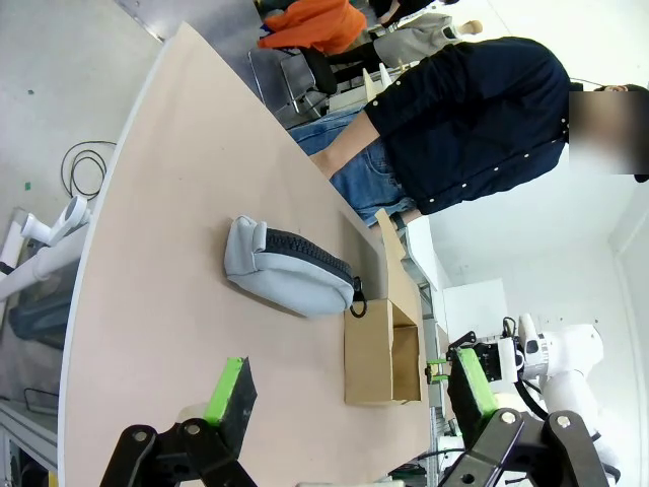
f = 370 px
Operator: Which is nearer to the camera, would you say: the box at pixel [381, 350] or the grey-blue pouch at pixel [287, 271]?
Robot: Looks like the grey-blue pouch.
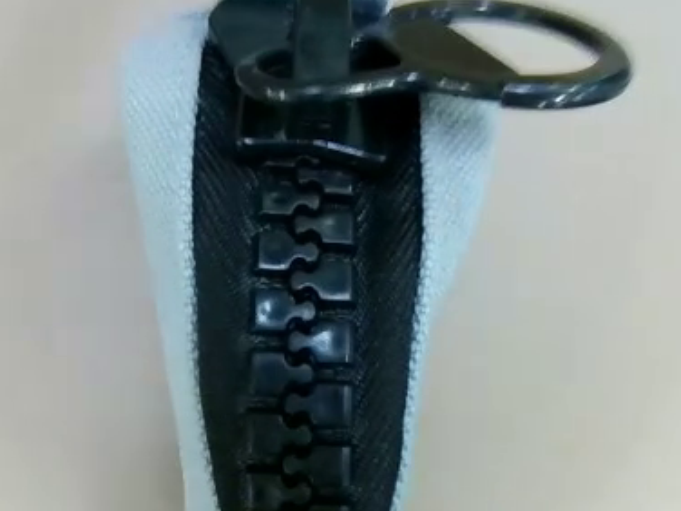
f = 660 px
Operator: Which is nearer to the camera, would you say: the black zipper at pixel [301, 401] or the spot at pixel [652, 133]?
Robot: Looks like the black zipper at pixel [301, 401].
